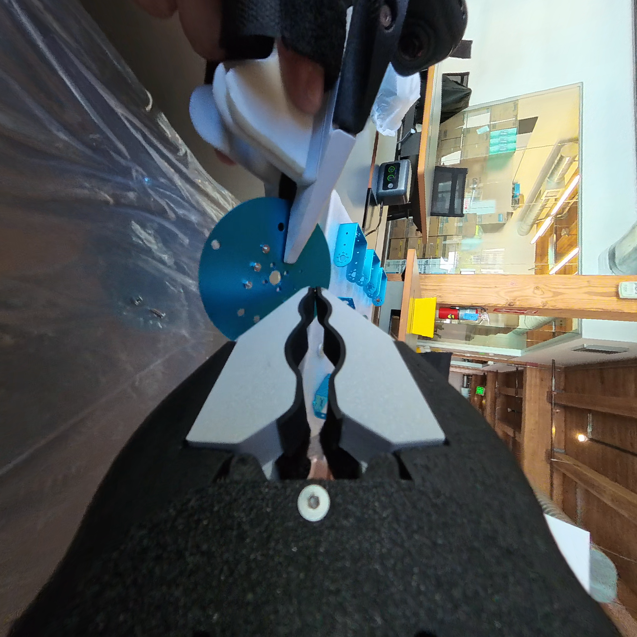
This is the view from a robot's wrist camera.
The point at x=559, y=275 has a depth from the camera of 2132 mm.
The point at x=328, y=169 has a depth from the camera of 121 mm.
The point at x=98, y=63 has a depth from the camera of 113 mm.
The point at x=373, y=84 has a depth from the camera of 109 mm.
The point at x=563, y=57 has a depth from the camera of 3861 mm.
The point at x=615, y=604 has a depth from the camera of 3385 mm.
The picture puts the point at x=161, y=473 at a depth of 58 mm.
The straight-line distance between the point at x=161, y=473 and the point at x=559, y=275 is 2875 mm.
